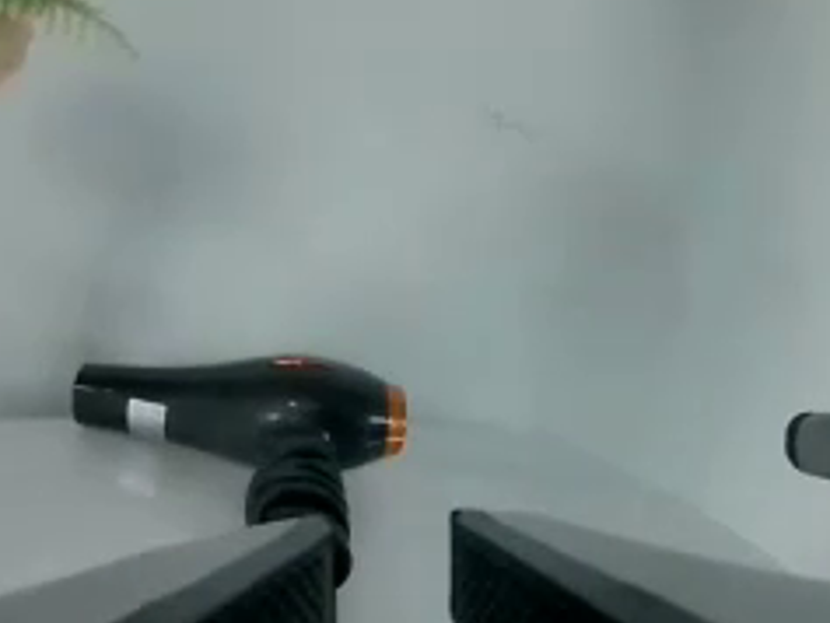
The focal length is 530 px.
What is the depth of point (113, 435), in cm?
35.9
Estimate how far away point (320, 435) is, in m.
0.347
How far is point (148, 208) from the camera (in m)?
0.498
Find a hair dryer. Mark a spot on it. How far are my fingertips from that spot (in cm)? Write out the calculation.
Where the fingertips would meet: pixel (407, 510), depth: about 11.0 cm
Hair dryer: pixel (264, 404), depth: about 35.0 cm
Ahead = object depth - fingertip depth = 35.0 - 11.0 = 24.0 cm
Right of the fingertips: about -8.1 cm
Down from the fingertips: about 4.0 cm
Total distance = sqrt(ahead^2 + right^2 + down^2) = sqrt(24.0^2 + (-8.1)^2 + 4.0^2) = 25.6 cm
